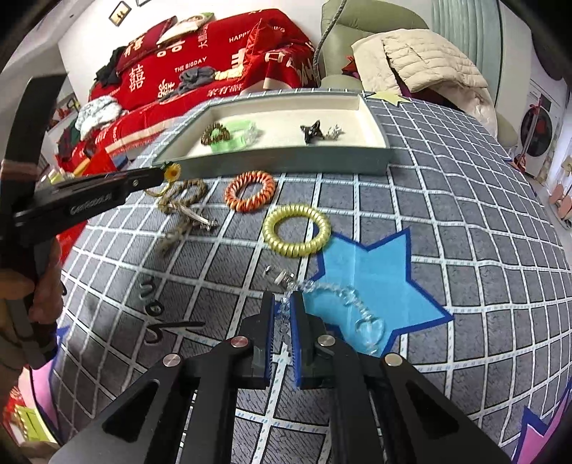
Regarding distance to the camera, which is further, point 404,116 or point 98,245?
point 404,116

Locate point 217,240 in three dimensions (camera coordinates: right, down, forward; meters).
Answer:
(-0.056, -0.004, 0.193)

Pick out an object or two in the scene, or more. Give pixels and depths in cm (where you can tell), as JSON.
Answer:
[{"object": "clear plastic coil chain", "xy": [343, 298]}, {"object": "braided tan rope bracelet", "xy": [180, 199]}, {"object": "yellow coil hair tie", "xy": [296, 235]}, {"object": "orange-and-white coil hair tie", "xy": [250, 190]}, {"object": "blue paper star", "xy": [375, 278], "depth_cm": 14.9}]

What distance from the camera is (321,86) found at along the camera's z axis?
2.239 ft

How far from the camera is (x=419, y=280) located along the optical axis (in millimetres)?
142

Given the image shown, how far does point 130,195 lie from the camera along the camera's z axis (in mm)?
272

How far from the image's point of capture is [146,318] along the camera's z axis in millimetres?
155

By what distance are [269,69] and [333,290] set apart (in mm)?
990

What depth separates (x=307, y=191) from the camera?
21.3 centimetres

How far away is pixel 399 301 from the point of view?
136mm

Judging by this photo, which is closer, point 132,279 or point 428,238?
point 428,238

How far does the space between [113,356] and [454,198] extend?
37.5 centimetres

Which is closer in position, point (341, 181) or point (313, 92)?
point (341, 181)

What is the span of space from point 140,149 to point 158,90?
25.05 inches

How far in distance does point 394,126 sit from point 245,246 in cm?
30.5

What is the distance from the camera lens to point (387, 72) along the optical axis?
485 millimetres

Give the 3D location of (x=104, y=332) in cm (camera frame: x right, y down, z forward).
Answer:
(-16.9, 8.5, 14.9)

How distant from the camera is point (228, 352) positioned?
67 millimetres
